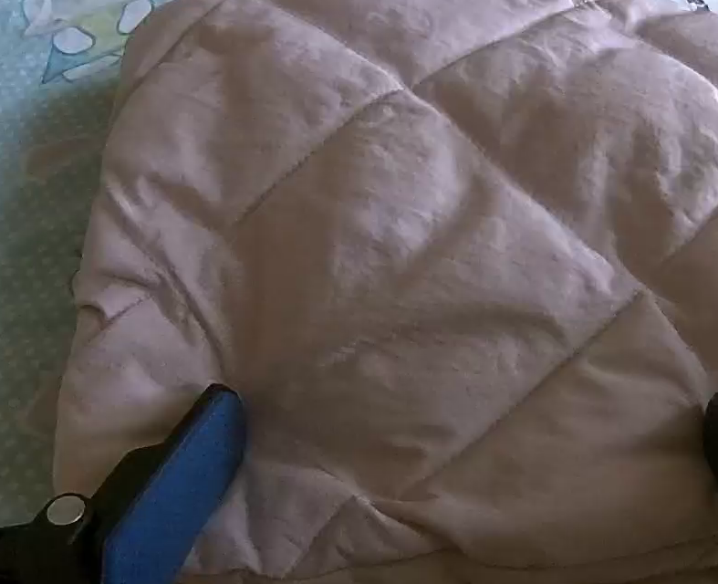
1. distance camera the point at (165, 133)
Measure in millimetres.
Roughly 132 millimetres.
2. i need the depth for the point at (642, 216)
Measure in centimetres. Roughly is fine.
Roughly 11 centimetres.
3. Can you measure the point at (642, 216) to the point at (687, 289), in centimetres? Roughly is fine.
Roughly 2 centimetres.
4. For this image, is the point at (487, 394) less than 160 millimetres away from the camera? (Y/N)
Y.
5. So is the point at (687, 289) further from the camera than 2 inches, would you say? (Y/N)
Y.
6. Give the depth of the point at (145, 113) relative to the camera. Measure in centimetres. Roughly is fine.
Roughly 14 centimetres.
